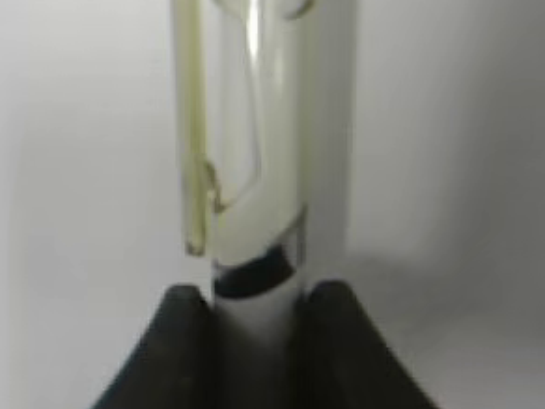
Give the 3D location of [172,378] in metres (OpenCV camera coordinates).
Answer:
(-0.010, 0.017, 0.093)

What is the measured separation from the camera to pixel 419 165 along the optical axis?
0.421 ft

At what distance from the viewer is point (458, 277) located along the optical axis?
136 mm

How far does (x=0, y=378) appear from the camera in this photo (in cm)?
15.3

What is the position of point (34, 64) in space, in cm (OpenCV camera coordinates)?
(-3.3, -2.0, 12.8)

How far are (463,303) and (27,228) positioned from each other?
0.220 ft

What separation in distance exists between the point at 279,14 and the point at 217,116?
0.043ft

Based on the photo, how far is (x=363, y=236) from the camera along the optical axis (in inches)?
5.29

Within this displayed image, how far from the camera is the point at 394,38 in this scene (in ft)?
0.396

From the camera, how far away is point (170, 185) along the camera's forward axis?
0.134 metres

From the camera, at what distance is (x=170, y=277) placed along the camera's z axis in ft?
0.464

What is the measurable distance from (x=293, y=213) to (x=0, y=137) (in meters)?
0.054

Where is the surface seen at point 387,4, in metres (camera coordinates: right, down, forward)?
(0.015, -0.026, 0.119)

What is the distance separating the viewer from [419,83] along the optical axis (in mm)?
123

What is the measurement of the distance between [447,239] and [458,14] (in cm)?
3.3

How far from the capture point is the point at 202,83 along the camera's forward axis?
0.319 feet
